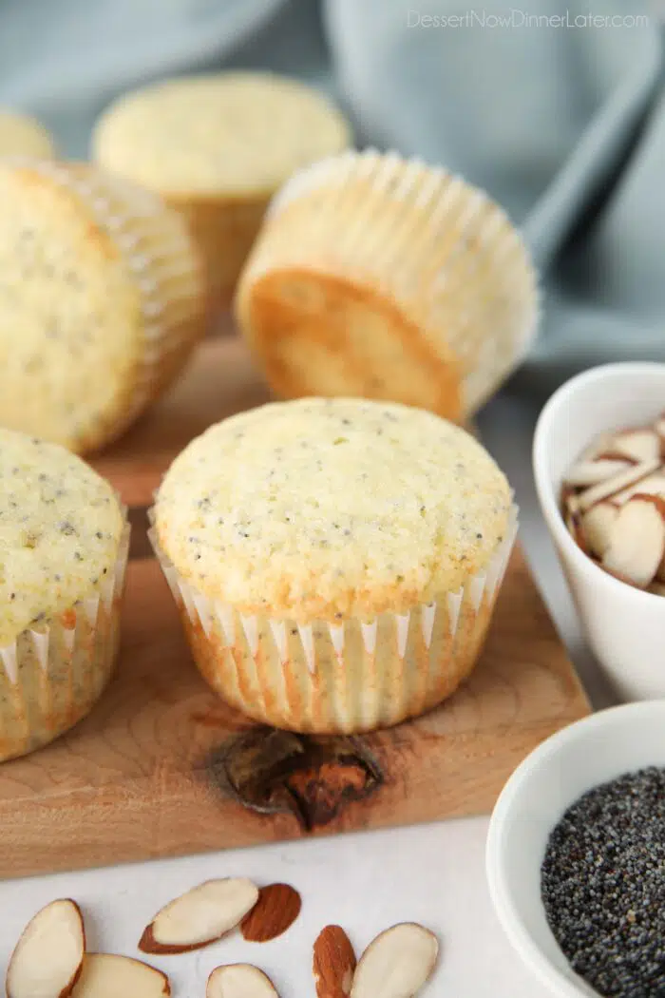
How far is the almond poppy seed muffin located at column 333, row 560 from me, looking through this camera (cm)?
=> about 31.9 centimetres
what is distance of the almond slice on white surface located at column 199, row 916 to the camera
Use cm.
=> about 31.7 centimetres
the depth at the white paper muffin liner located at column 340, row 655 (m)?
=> about 0.324 metres
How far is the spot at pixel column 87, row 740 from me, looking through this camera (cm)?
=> about 33.5 centimetres
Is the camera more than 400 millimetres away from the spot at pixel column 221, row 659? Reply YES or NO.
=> NO
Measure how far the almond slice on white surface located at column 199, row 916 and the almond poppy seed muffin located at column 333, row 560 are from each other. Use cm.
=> about 6.9 centimetres
